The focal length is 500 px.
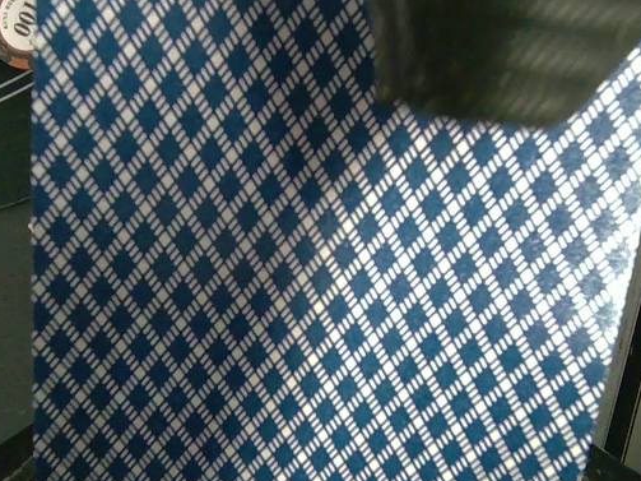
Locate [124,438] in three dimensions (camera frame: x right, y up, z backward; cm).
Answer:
(-2.5, -2.5, -6.2)

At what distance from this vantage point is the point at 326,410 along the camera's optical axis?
62 millimetres

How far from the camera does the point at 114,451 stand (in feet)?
0.20

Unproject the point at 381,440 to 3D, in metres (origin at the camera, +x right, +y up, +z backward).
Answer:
(0.007, -0.025, -0.063)

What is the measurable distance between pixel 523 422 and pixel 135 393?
0.157 feet

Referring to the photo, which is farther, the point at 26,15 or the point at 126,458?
the point at 26,15

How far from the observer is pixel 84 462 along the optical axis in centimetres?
6.2

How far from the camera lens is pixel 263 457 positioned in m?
0.06

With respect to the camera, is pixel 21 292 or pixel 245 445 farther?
pixel 21 292

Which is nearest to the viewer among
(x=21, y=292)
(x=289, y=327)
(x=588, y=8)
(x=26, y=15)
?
(x=588, y=8)

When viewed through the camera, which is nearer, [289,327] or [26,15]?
[289,327]

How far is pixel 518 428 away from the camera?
6.3cm

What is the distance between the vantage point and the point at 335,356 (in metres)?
0.06

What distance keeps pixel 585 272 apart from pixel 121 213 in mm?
54

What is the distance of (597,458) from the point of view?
7.0cm

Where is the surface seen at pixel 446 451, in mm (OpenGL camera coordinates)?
(16, -26, -64)

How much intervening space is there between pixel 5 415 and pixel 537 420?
244 mm

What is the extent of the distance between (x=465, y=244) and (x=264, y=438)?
3.4cm

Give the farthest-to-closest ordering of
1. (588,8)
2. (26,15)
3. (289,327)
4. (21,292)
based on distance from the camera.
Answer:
(21,292) > (26,15) > (289,327) > (588,8)

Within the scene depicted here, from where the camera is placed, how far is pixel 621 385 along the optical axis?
0.22 m

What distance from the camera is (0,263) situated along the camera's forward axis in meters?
0.22
